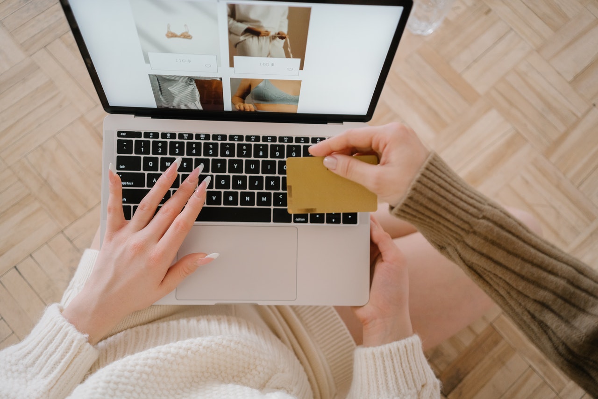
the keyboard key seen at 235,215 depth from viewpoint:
0.507 metres
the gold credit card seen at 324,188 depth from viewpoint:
0.480 metres
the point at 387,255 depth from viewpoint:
0.531 metres
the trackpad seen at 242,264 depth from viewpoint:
0.511 metres
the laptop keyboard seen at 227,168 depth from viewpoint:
0.509 metres
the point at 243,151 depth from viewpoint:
0.511 metres
